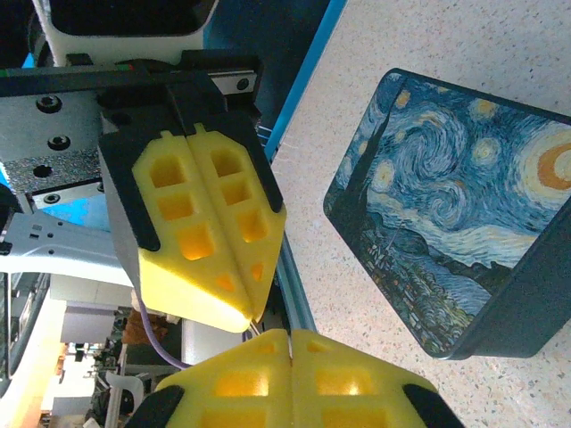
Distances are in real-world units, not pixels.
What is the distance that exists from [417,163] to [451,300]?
86 millimetres

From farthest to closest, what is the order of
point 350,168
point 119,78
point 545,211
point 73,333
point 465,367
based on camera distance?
point 73,333 > point 350,168 > point 465,367 > point 545,211 > point 119,78

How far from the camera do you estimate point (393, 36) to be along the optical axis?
1.303 feet

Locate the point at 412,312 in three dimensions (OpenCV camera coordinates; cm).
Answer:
(7.1, 5.4, 19.7)

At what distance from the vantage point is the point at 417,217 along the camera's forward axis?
207 millimetres

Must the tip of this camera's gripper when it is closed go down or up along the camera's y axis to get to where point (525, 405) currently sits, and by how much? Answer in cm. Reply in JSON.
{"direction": "down", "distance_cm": 7.6}

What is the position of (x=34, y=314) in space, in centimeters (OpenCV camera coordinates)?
(-384.9, 147.5, 526.6)

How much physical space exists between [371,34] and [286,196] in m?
0.261

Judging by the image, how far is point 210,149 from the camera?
115 millimetres

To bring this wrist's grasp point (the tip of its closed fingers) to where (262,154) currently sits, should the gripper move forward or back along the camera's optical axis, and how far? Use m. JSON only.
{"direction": "forward", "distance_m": 0.031}

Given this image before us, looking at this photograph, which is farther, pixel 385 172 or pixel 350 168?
pixel 350 168

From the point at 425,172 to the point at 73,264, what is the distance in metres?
0.386

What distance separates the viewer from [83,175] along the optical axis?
0.132 meters

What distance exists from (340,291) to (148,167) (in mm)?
317

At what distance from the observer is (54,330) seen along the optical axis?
5.221 m

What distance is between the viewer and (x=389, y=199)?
23.3 centimetres

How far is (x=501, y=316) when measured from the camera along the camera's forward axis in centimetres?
16.4

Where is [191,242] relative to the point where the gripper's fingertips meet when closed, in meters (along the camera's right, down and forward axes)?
(-0.030, -0.027, 0.013)

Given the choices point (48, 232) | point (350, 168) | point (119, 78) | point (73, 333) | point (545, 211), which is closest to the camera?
point (119, 78)

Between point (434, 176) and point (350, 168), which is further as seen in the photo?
point (350, 168)

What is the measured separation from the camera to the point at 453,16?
318 mm

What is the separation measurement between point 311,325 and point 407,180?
0.258 metres

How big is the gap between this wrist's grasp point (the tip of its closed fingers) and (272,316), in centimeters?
42.0

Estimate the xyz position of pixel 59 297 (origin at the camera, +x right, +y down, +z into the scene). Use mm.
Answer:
(-3644, 1279, 5539)

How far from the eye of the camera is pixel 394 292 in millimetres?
213

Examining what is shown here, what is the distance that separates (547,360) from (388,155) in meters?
0.154
